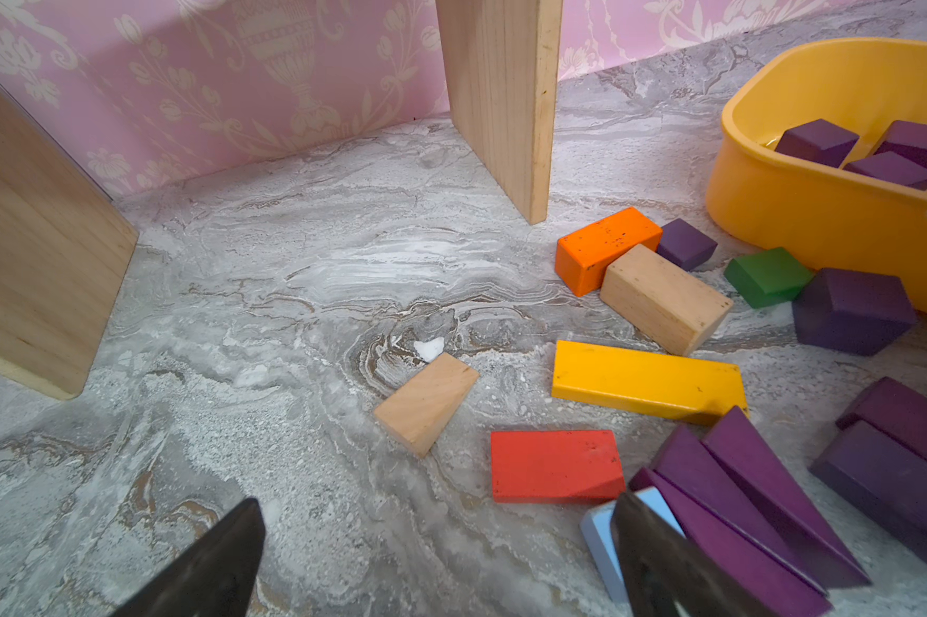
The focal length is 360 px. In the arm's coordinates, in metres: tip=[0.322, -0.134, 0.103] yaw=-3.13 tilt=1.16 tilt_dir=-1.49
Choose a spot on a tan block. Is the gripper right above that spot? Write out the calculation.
Tan block: pixel (659, 297)
Going straight down, the gripper lands at: (467, 558)
Offset right in the picture ≈ 0.115 m
Offset up in the picture ≈ 0.110 m
Picture right, in the arm's axes = (cos(yaw), sin(yaw)) = (cos(-3.13), sin(-3.13)) = (-1.000, -0.012)
Picture up, in the arm's axes = (-sin(yaw), cos(yaw)) = (0.012, -1.000)
Move = offset right * picture right + offset up * picture up = 0.115 * (-1.000, -0.012) + 0.110 * (0.012, -1.000) = (-0.114, -0.111) m
Target = tip + move = (0.322, -0.134) + (-0.114, -0.111) = (0.208, -0.245) m
Distance to move = sqrt((-0.114)^2 + (-0.111)^2) = 0.159 m
Lined up (within 0.02 m)? 0.159 >= 0.02, so no
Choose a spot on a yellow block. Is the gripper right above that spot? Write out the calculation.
Yellow block: pixel (644, 382)
Going straight down, the gripper lands at: (467, 558)
Offset right in the picture ≈ 0.099 m
Offset up in the picture ≈ 0.069 m
Picture right, in the arm's axes = (cos(yaw), sin(yaw)) = (cos(-3.13), sin(-3.13)) = (-1.000, -0.012)
Picture up, in the arm's axes = (-sin(yaw), cos(yaw)) = (0.012, -1.000)
Move = offset right * picture right + offset up * picture up = 0.099 * (-1.000, -0.012) + 0.069 * (0.012, -1.000) = (-0.098, -0.070) m
Target = tip + move = (0.322, -0.134) + (-0.098, -0.070) = (0.224, -0.204) m
Distance to move = sqrt((-0.098)^2 + (-0.070)^2) = 0.120 m
Lined up (within 0.02 m)? 0.120 >= 0.02, so no
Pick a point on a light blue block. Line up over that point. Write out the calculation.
Light blue block: pixel (595, 525)
Going straight down, the gripper lands at: (467, 558)
Offset right in the picture ≈ 0.054 m
Offset up in the picture ≈ 0.006 m
Picture right, in the arm's axes = (cos(yaw), sin(yaw)) = (cos(-3.13), sin(-3.13)) = (-1.000, -0.012)
Picture up, in the arm's axes = (-sin(yaw), cos(yaw)) = (0.012, -1.000)
Move = offset right * picture right + offset up * picture up = 0.054 * (-1.000, -0.012) + 0.006 * (0.012, -1.000) = (-0.054, -0.007) m
Target = tip + move = (0.322, -0.134) + (-0.054, -0.007) = (0.268, -0.141) m
Distance to move = sqrt((-0.054)^2 + (-0.007)^2) = 0.054 m
Already lined up (within 0.02 m)? 0.054 >= 0.02, so no
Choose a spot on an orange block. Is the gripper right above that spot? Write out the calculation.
Orange block: pixel (588, 248)
Going straight down, the gripper lands at: (467, 558)
Offset right in the picture ≈ 0.089 m
Offset up in the picture ≈ 0.152 m
Picture right, in the arm's axes = (cos(yaw), sin(yaw)) = (cos(-3.13), sin(-3.13)) = (-1.000, -0.012)
Picture up, in the arm's axes = (-sin(yaw), cos(yaw)) = (0.012, -1.000)
Move = offset right * picture right + offset up * picture up = 0.089 * (-1.000, -0.012) + 0.152 * (0.012, -1.000) = (-0.087, -0.153) m
Target = tip + move = (0.322, -0.134) + (-0.087, -0.153) = (0.235, -0.287) m
Distance to move = sqrt((-0.087)^2 + (-0.153)^2) = 0.176 m
Lined up (within 0.02 m)? 0.176 >= 0.02, so no
